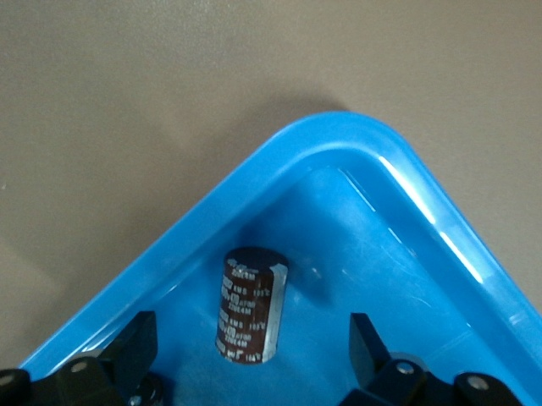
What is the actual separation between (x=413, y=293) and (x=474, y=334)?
1.69 inches

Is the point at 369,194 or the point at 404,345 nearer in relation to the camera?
the point at 369,194

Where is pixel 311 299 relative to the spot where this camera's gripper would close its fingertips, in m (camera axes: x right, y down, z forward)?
(0.030, -0.014, 0.007)

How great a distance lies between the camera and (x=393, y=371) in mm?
103

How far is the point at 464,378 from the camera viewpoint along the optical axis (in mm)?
98

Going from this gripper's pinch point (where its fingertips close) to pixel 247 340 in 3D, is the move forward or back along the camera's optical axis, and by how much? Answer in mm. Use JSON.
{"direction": "back", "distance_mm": 20}

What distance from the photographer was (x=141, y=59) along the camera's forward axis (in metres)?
0.144

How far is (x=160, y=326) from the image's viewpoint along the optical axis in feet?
0.577

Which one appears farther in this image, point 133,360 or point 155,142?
point 155,142

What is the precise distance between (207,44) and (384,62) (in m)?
0.078

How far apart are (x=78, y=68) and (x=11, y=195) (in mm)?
72

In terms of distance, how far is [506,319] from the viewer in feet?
0.449

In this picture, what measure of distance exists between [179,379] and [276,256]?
97 mm

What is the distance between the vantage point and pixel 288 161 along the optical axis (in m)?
0.123

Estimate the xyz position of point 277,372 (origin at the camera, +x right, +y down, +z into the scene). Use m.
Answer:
(0.002, 0.093, 0.183)

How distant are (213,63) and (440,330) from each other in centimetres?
17.7

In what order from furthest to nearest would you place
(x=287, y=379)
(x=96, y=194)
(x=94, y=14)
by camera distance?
(x=287, y=379)
(x=96, y=194)
(x=94, y=14)

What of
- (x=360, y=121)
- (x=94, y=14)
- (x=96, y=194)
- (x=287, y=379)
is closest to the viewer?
(x=360, y=121)

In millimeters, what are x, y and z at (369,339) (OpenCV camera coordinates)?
(36, 51, 124)

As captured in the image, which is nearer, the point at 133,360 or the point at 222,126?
the point at 133,360

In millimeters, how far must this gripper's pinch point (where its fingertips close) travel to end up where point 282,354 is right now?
29

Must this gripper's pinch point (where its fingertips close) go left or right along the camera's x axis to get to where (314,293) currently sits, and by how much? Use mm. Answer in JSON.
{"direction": "right", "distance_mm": 32}

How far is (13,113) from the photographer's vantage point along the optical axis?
15.0 cm

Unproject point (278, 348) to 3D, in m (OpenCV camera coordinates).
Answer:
(0.002, 0.077, 0.179)

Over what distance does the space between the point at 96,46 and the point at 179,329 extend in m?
0.144

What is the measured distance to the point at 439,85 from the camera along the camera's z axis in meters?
0.146

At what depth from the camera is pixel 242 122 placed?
0.151 m
